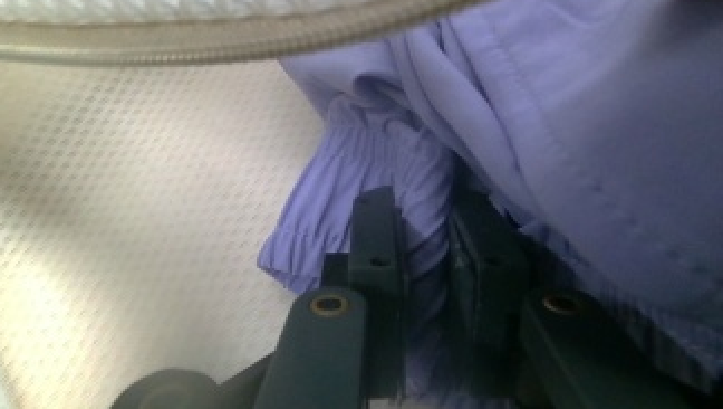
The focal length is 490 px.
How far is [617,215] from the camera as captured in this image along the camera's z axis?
0.070m

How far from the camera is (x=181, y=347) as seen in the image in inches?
4.96

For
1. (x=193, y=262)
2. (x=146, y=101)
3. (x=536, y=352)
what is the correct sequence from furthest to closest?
(x=146, y=101) > (x=193, y=262) > (x=536, y=352)

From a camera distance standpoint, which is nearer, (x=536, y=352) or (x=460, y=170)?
(x=536, y=352)

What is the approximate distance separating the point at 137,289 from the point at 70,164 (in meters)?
0.046

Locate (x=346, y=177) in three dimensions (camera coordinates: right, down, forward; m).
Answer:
(-0.003, -0.007, 0.119)

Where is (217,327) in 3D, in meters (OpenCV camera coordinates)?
(-0.035, 0.030, 0.120)

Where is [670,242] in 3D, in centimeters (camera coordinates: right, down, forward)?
(4.3, 0.5, 6.7)

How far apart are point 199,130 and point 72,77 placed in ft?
0.147

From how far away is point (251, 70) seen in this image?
0.552 feet

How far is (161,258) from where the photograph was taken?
5.39 inches

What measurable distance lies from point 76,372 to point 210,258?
0.140 ft

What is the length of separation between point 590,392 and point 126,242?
125 mm

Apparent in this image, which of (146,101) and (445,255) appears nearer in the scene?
(445,255)

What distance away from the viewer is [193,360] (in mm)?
117

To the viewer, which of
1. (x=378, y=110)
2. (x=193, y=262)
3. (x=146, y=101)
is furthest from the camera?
(x=146, y=101)

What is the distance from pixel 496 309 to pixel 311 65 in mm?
72

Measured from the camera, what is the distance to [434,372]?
9.0cm

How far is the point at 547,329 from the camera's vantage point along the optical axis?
0.065 m

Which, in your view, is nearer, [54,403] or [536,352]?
[536,352]

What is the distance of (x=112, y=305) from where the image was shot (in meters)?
0.131

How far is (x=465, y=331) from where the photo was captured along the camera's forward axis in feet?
0.261

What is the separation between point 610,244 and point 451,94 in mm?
40
